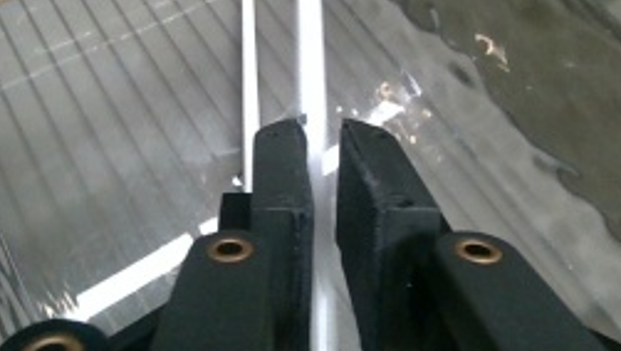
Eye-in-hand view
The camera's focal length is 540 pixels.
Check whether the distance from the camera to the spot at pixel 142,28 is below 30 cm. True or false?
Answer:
True.
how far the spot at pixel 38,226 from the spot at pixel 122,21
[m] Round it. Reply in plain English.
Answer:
The direct distance between the spot at pixel 38,226 and the spot at pixel 122,21 works out to 0.08 m.
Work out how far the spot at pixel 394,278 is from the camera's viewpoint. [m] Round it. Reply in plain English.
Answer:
The spot at pixel 394,278 lies at roughly 0.08 m from the camera.
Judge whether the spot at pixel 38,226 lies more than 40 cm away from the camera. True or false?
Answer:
False.
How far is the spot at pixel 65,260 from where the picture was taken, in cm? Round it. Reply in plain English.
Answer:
The camera is separated from the spot at pixel 65,260 by 16 cm.
